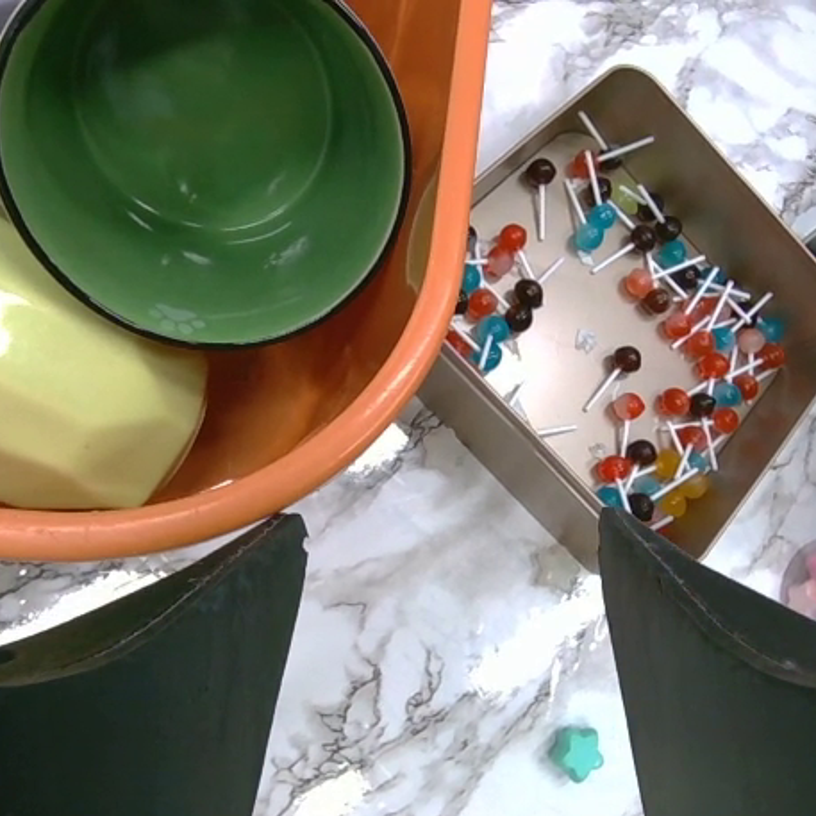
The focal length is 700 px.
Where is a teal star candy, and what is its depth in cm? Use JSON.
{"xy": [574, 754], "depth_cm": 30.6}
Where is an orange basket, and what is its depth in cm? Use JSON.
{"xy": [297, 409], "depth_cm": 28.6}
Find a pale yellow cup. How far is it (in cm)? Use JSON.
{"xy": [34, 406], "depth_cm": 18.4}
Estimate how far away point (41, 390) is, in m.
0.184
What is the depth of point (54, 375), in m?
0.186
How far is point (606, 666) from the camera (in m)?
0.334
